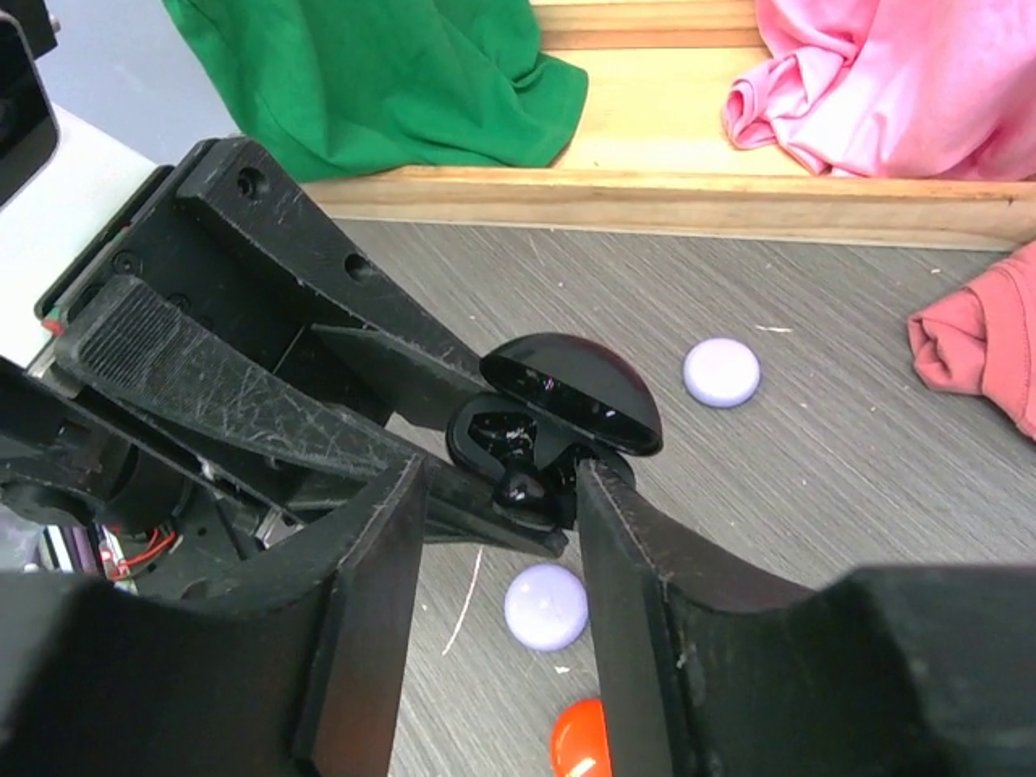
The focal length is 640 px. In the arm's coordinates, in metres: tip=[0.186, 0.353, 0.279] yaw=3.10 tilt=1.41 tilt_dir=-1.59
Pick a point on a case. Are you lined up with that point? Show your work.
Case: at (559, 399)
Going straight down, the gripper lands at: (500, 471)
Offset right in the image ~ 0.015 m
Offset up in the image ~ 0.013 m
Image right, in the arm's axes = (cos(yaw), sin(yaw)) = (cos(3.10), sin(3.10)) = (-0.999, 0.042)
Image up, in the arm's axes = (-sin(yaw), cos(yaw)) = (-0.042, -0.999)
Move = offset right * image right + offset up * image up = 0.015 * (-0.999, 0.042) + 0.013 * (-0.042, -0.999) = (-0.016, -0.012) m
Target = tip + move = (0.186, 0.353) + (-0.016, -0.012) = (0.170, 0.341) m
Length of the move = sqrt((-0.016)**2 + (-0.012)**2) = 0.02000 m
Lined up (within 0.02 m)? 0.02000 >= 0.02, so no
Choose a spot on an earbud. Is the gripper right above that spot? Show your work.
Earbud: at (522, 481)
Going straight down, the gripper lands at: (500, 471)
Offset right in the image ~ 0.005 m
Offset up in the image ~ -0.003 m
Image right, in the arm's axes = (cos(yaw), sin(yaw)) = (cos(3.10), sin(3.10)) = (-0.999, 0.042)
Image up, in the arm's axes = (-sin(yaw), cos(yaw)) = (-0.042, -0.999)
Move = offset right * image right + offset up * image up = 0.005 * (-0.999, 0.042) + (-0.003) * (-0.042, -0.999) = (-0.005, 0.003) m
Target = tip + move = (0.186, 0.353) + (-0.005, 0.003) = (0.181, 0.356) m
Length of the move = sqrt((-0.005)**2 + 0.003**2) = 0.006 m
Lined up (within 0.02 m)? 0.006 < 0.02, so yes
